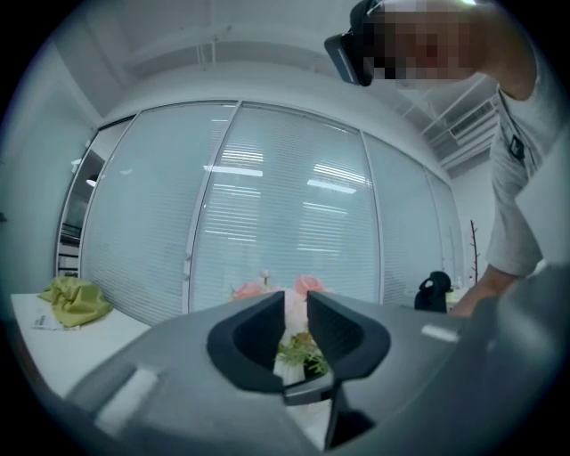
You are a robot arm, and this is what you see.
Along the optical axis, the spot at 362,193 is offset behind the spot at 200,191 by 24.1 centimetres.
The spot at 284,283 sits 66.5 centimetres from the camera.
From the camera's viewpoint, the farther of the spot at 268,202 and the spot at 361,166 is the spot at 361,166.
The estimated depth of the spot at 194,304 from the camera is 54.3 centimetres.
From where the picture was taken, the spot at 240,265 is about 63.9 centimetres away.
